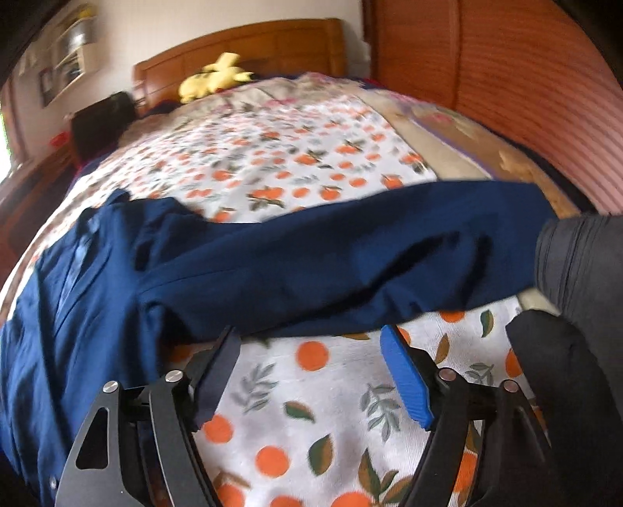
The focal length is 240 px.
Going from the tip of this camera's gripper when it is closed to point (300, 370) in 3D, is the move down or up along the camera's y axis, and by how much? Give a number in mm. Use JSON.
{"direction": "down", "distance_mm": 31}

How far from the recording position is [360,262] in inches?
6.68

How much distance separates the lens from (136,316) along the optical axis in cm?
14.5

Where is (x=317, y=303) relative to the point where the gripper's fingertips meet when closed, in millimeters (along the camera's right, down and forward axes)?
(3, -11, 30)

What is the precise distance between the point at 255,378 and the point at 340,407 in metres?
0.058

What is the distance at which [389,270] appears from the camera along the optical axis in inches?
6.45

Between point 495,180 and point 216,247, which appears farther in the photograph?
point 495,180

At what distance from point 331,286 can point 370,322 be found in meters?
0.037

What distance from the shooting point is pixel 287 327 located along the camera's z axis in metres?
0.160

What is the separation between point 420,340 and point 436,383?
8.3cm

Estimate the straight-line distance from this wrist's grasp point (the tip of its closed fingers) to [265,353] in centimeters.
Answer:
4.7

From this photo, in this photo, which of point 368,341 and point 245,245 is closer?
point 368,341

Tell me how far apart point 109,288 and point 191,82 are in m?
1.468

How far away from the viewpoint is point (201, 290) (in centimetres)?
15.4

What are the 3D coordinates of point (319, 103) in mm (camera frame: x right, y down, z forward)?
(25, -512, 638)

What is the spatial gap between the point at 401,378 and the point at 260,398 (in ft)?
0.301

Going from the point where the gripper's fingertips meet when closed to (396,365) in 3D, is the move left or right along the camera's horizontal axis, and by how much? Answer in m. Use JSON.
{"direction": "right", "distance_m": 0.035}

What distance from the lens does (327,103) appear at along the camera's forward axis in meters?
0.603

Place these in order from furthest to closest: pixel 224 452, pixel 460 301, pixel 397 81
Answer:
pixel 397 81 → pixel 460 301 → pixel 224 452

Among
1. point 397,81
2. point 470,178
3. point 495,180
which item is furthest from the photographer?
point 397,81

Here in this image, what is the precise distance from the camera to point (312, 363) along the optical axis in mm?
146

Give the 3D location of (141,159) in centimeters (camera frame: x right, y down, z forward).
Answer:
(-52.9, -32.8, 54.9)

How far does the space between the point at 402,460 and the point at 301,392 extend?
78mm

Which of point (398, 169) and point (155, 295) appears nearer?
point (155, 295)

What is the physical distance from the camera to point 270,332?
0.529ft

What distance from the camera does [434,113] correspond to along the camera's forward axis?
1.235 ft

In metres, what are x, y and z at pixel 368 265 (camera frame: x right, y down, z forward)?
(0.041, 0.000, 0.168)
